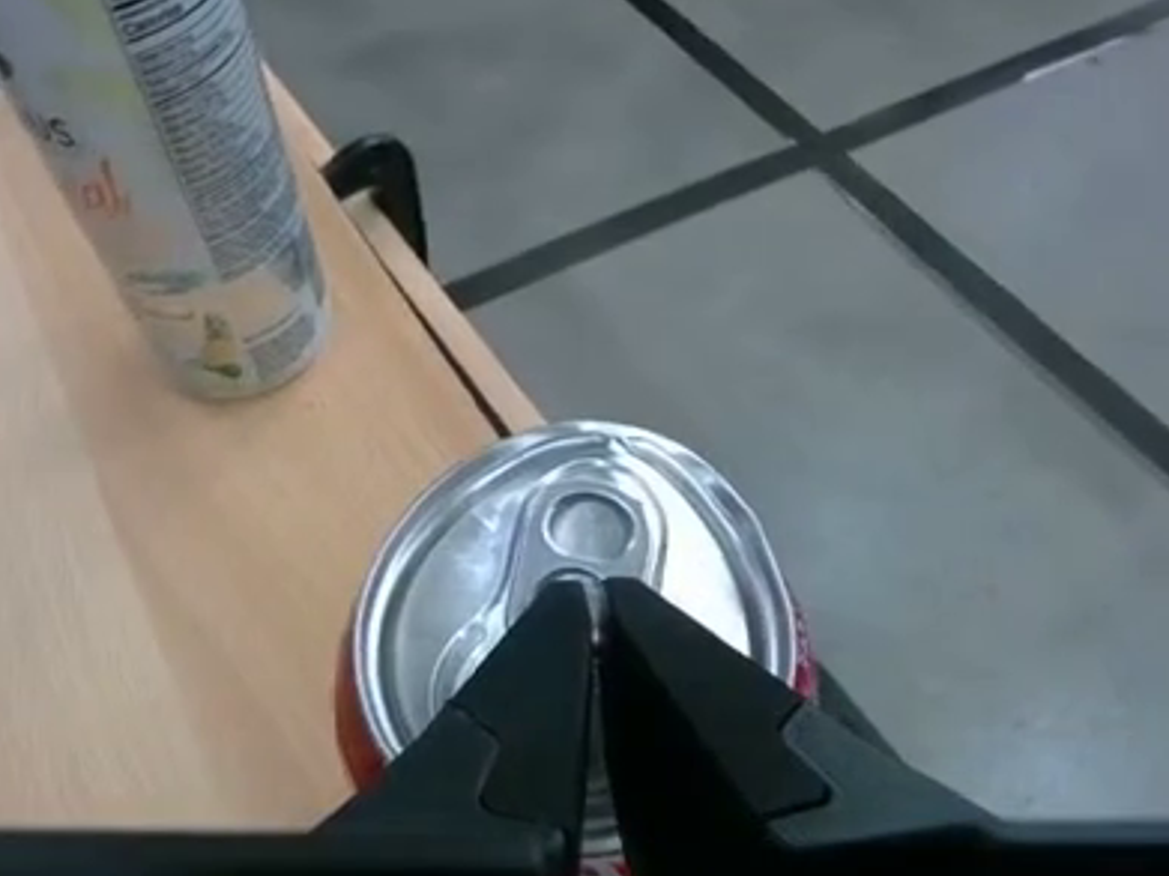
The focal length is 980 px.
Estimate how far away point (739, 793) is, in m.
0.062
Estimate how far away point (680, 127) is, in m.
1.881
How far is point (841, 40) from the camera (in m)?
2.017
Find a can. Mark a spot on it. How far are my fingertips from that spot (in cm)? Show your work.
Where the fingertips would meet: at (612, 632), depth: about 10.9 cm
Can: at (100, 13), depth: about 18.7 cm
Ahead = object depth - fingertip depth = 18.7 - 10.9 = 7.8 cm
Right of the fingertips: about -9.2 cm
Down from the fingertips: about -10.6 cm
Straight-line distance = sqrt(ahead^2 + right^2 + down^2) = sqrt(7.8^2 + (-9.2)^2 + (-10.6)^2) = 16.1 cm
